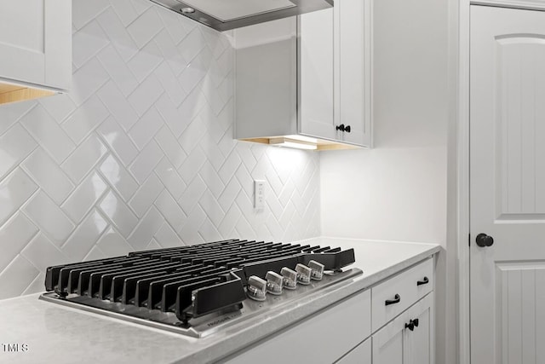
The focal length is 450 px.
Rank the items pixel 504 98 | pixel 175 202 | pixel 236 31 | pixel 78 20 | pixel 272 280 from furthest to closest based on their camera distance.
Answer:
pixel 504 98 > pixel 236 31 > pixel 175 202 > pixel 78 20 > pixel 272 280

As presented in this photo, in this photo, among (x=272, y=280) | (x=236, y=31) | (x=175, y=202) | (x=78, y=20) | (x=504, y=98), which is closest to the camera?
(x=272, y=280)

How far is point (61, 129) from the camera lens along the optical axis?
1293mm

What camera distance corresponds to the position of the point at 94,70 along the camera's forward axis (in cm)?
139

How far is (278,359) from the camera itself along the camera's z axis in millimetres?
1027

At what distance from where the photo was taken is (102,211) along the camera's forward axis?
141cm

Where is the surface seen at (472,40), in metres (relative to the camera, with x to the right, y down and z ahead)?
(1.05, -0.74, 2.39)

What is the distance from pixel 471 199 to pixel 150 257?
5.65ft

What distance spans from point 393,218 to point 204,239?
3.63 ft

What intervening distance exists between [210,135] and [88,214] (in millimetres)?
640

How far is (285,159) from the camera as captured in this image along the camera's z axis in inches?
91.3

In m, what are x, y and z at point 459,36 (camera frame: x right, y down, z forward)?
(0.98, -0.76, 2.37)

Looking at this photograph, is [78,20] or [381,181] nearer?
[78,20]

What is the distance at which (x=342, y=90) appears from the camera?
2156mm

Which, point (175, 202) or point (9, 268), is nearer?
point (9, 268)

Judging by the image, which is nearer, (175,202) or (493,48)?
(175,202)

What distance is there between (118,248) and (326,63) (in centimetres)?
117

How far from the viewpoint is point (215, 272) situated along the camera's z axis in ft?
3.70

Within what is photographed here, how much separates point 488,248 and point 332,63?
1261 millimetres

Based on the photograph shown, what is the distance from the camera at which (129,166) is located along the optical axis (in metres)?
1.50

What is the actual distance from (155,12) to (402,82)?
4.53ft

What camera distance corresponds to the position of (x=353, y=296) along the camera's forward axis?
1.37m

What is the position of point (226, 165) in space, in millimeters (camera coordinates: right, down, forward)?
(-198, -69, 1930)
